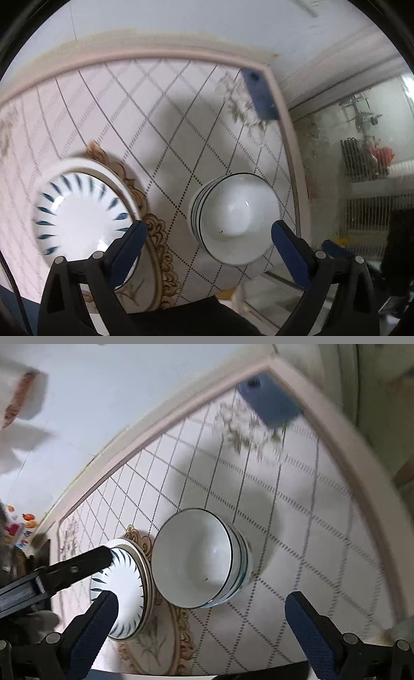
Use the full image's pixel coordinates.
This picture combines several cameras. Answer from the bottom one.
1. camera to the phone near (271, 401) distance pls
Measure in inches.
13.7
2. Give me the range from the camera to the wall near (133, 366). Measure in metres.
0.361
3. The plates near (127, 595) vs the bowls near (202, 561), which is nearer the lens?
bowls
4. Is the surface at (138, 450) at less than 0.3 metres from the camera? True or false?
False
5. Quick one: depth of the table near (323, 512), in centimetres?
26.4
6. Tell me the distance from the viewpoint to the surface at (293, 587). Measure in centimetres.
25.8
